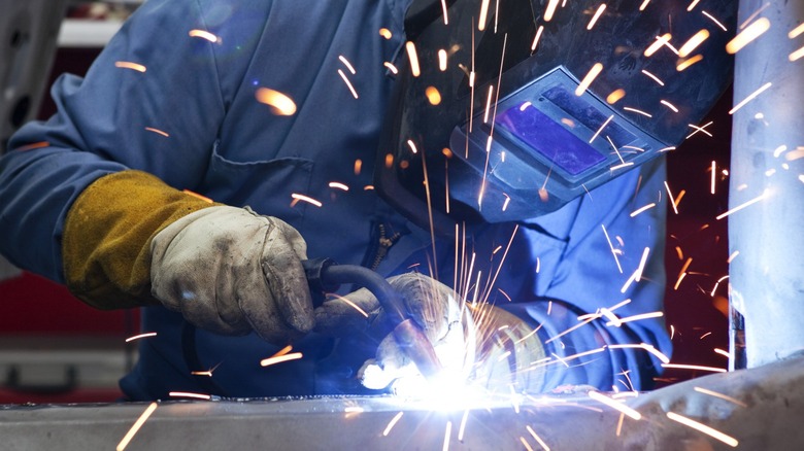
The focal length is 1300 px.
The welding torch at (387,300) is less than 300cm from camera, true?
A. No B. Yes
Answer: B
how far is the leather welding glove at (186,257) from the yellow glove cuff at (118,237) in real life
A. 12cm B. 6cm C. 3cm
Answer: A
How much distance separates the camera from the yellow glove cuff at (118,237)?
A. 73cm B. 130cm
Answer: B
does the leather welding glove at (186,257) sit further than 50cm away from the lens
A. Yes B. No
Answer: A
